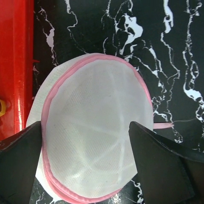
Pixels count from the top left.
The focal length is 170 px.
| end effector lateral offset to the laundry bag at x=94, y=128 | Right by 0.9 cm. |
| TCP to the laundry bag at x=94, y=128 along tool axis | 0.6 cm. |
